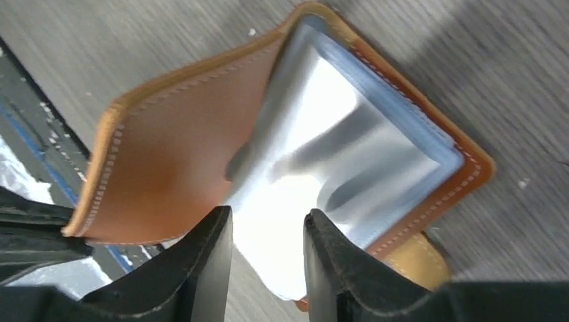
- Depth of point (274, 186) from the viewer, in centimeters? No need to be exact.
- 17 cm
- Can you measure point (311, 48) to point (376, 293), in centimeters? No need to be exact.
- 8 cm
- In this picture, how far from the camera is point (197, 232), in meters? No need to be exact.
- 0.12 m
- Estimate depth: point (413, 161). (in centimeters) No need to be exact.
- 13 cm
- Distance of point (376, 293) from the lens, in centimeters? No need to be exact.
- 8 cm
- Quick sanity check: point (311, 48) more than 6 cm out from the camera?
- Yep
